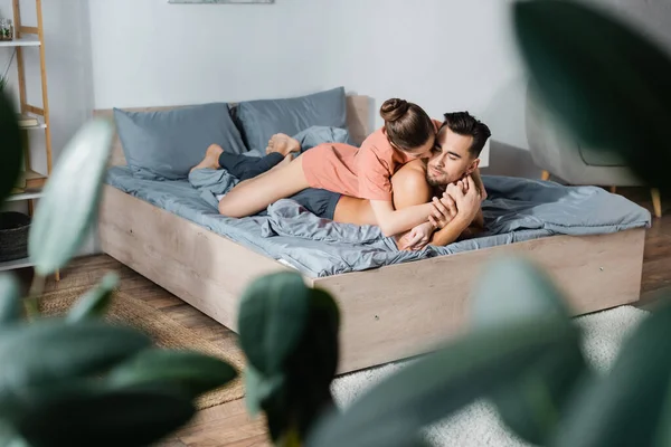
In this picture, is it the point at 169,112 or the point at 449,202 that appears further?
the point at 169,112

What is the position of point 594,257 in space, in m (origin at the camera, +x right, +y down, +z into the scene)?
(1.07, 0.14, 3.71)

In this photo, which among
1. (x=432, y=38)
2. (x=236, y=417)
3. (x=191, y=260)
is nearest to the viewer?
(x=236, y=417)

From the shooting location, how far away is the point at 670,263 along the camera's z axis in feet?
14.5

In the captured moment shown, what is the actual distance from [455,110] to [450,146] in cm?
200

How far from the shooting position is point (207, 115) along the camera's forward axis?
14.8ft

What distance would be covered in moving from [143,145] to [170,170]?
0.17 meters

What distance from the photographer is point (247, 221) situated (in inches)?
141

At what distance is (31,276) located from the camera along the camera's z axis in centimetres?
407

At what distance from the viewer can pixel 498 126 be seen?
540 centimetres

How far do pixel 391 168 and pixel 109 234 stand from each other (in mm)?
1684

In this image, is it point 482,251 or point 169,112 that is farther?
point 169,112

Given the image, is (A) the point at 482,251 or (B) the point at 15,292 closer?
(B) the point at 15,292

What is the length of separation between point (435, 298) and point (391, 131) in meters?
0.65

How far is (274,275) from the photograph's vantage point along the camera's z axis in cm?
25

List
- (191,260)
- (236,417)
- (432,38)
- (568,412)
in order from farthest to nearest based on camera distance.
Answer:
(432,38) → (191,260) → (236,417) → (568,412)

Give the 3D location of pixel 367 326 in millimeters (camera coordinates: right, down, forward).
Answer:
(111, 361, 3129)

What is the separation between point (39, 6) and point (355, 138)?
203cm

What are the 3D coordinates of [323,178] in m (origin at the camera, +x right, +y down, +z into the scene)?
(-0.05, -0.18, 3.64)

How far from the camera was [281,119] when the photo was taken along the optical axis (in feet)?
15.4

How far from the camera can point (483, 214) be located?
3.81 metres

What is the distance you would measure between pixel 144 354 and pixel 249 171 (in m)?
3.79

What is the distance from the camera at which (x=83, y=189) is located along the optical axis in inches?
10.9
